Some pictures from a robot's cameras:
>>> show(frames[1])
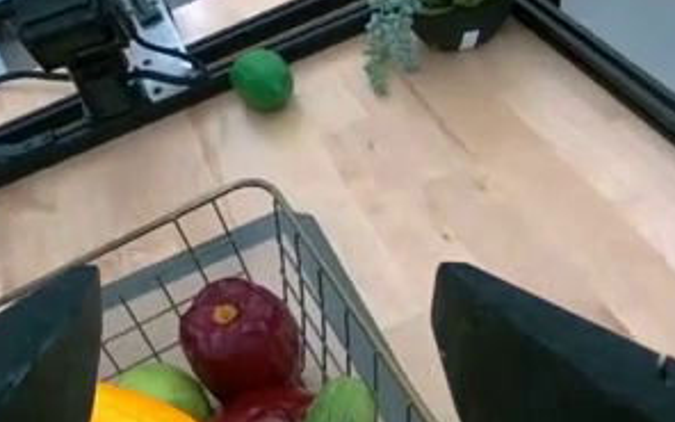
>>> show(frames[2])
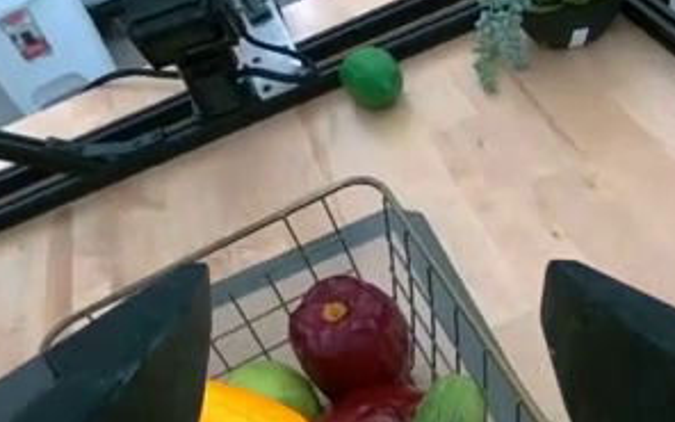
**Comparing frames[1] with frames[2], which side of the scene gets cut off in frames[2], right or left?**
right

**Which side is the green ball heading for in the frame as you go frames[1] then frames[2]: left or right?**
right

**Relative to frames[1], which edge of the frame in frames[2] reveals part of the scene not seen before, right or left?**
left

